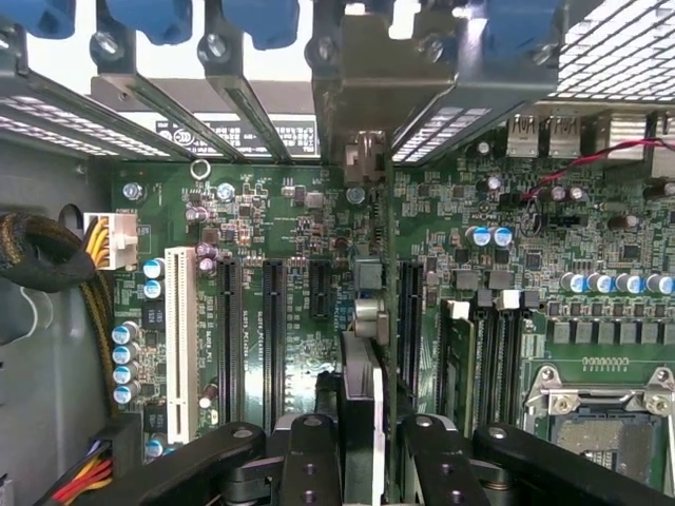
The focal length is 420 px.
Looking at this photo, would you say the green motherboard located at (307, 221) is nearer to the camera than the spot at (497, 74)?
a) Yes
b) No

b

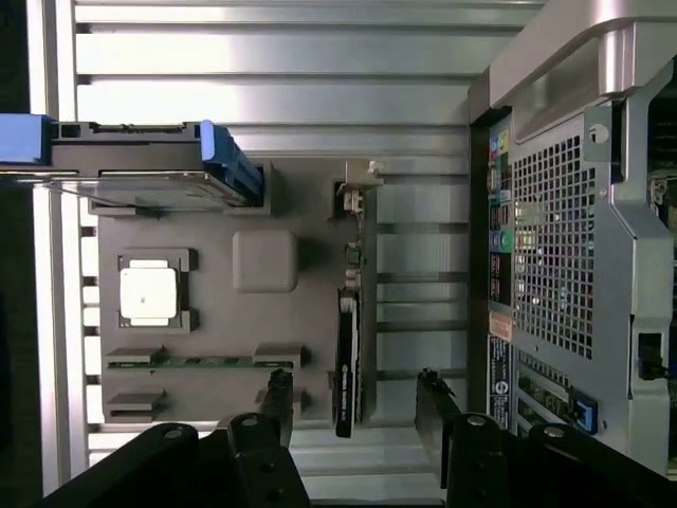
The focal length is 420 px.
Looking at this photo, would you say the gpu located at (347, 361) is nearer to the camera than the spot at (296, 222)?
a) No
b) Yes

b

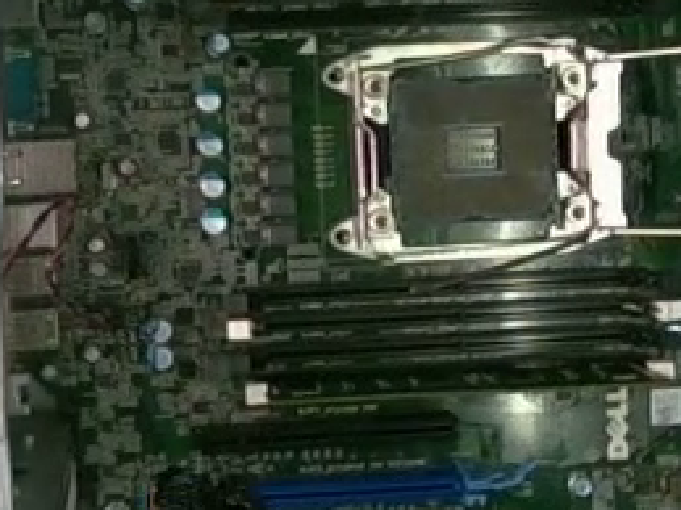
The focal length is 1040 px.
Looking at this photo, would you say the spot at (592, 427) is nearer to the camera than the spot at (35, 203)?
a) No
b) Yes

a

